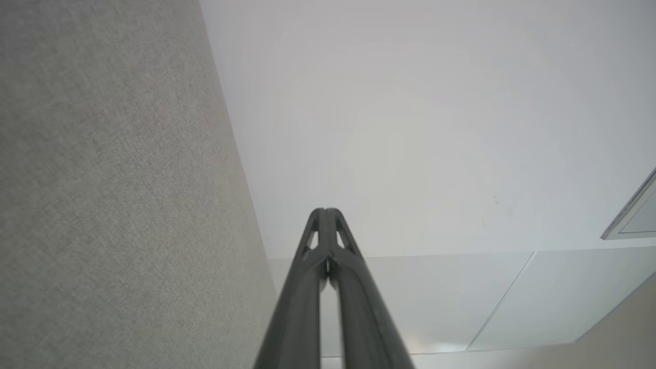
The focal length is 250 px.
Question: How far are the spot at pixel x=110, y=109 and the white wall at x=409, y=128 from each other? Round it.
Answer: 50 cm

Question: Which of these two is further from the camera: the spot at pixel x=246, y=73, the spot at pixel x=110, y=109?
Answer: the spot at pixel x=246, y=73

Question: Depth of the white wall at x=409, y=128 from the viewer? Round it.
Answer: 54 cm

